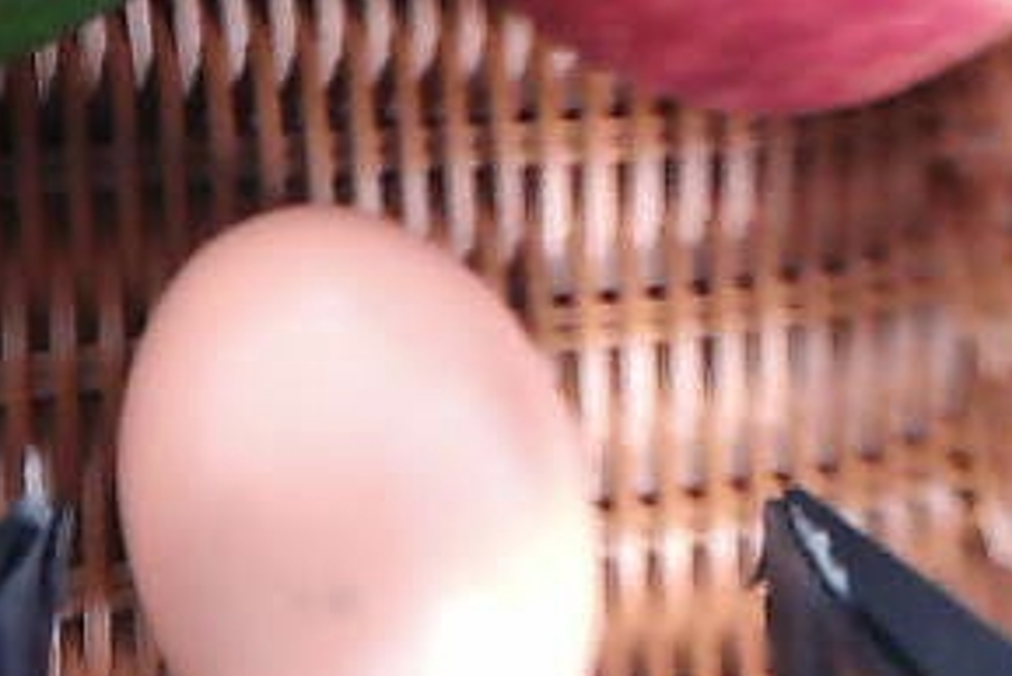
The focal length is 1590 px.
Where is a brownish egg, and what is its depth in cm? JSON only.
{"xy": [358, 516], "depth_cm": 14.0}
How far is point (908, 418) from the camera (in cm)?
18.4
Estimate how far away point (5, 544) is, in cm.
11.5
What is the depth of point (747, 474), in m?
0.181
